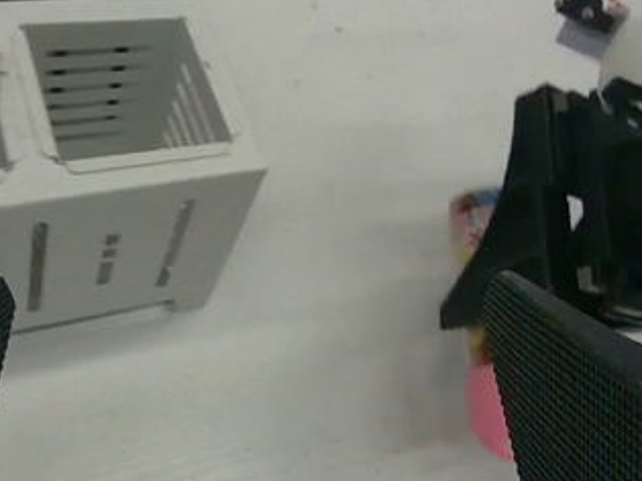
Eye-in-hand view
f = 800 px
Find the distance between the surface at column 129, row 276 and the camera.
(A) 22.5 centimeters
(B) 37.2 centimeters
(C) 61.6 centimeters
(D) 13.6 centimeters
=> B
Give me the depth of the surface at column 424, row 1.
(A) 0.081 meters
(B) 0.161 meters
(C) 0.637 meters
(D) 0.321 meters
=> C
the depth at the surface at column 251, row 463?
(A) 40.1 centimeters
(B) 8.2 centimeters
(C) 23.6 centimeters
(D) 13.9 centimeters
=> A
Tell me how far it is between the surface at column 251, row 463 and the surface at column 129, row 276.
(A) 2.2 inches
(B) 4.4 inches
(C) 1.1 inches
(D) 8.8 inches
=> B
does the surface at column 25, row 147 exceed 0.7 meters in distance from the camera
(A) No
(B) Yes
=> A
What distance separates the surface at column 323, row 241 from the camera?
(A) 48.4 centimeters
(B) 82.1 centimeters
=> A
